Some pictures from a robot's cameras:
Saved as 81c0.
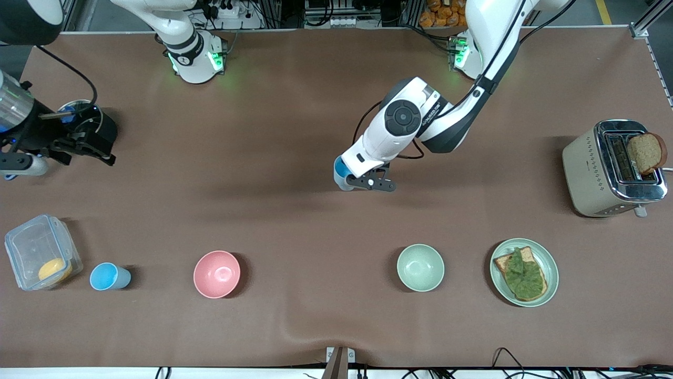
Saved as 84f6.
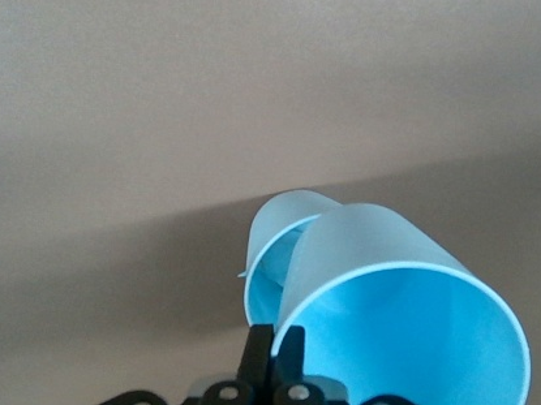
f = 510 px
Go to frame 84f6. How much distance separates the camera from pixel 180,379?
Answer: About 322 mm.
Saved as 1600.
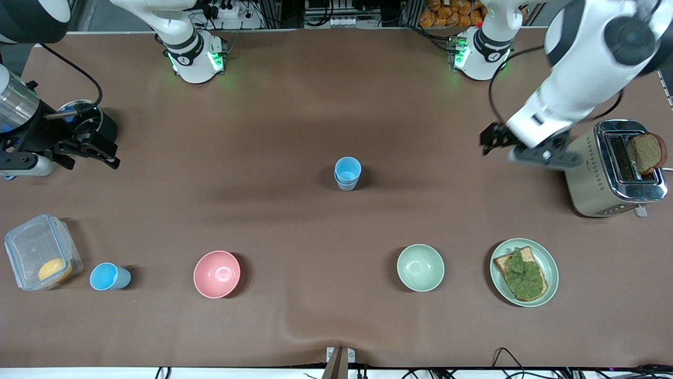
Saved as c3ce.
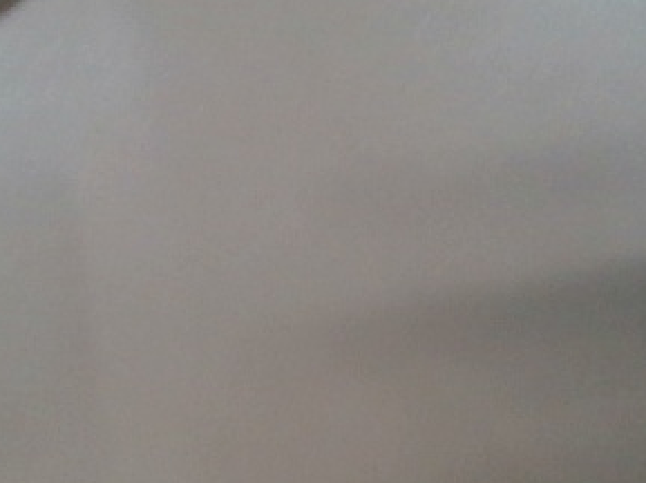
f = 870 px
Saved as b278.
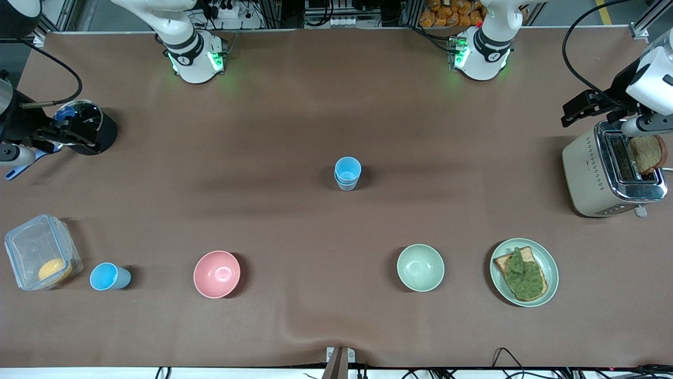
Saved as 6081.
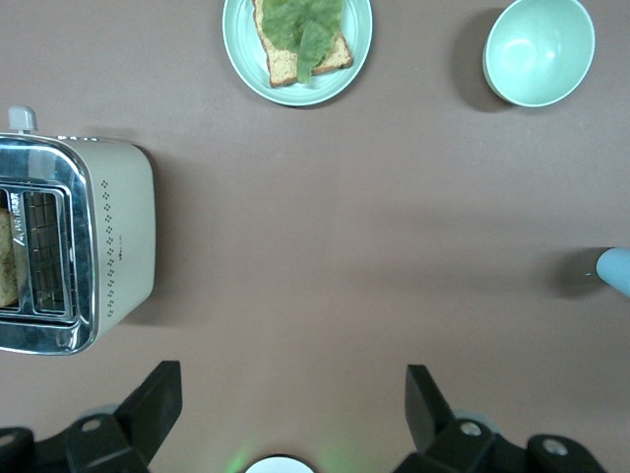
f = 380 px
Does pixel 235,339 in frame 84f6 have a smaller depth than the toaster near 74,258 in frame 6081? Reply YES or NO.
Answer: YES.
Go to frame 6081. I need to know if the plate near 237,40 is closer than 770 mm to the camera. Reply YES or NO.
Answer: YES.
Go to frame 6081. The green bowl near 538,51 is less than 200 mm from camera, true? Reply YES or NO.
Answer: NO.
